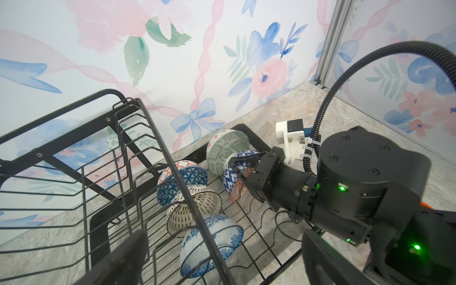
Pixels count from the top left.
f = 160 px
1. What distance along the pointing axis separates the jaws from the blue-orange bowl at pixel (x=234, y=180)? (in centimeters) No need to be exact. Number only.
18
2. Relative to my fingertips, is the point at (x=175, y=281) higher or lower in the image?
lower
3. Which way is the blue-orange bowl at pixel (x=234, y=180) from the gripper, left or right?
right
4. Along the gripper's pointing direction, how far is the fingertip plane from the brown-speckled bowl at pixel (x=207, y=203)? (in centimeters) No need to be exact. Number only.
18
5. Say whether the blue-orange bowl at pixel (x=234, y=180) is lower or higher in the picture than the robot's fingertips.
higher
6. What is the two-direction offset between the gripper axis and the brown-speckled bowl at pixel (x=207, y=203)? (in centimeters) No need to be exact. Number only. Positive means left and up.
+3, -16
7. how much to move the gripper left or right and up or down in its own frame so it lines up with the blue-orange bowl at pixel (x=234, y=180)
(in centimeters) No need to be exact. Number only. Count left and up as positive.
-2, -10
